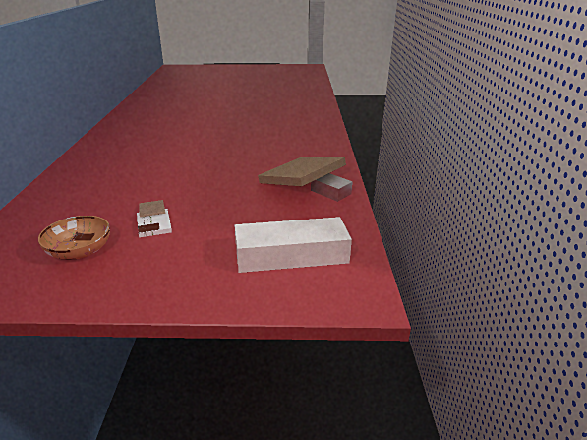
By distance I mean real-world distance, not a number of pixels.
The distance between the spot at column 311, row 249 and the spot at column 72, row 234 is 47.5 cm.
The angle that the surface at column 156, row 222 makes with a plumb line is 90 degrees.
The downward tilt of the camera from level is 30 degrees.
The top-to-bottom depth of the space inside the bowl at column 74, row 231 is 3.2 cm.
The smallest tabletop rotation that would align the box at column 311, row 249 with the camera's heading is 80 degrees.
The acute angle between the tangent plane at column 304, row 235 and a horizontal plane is 0 degrees.
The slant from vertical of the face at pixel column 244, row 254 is 0 degrees.
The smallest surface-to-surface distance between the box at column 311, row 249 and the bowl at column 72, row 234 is 23.8 cm.
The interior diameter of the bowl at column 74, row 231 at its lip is 12.0 cm.
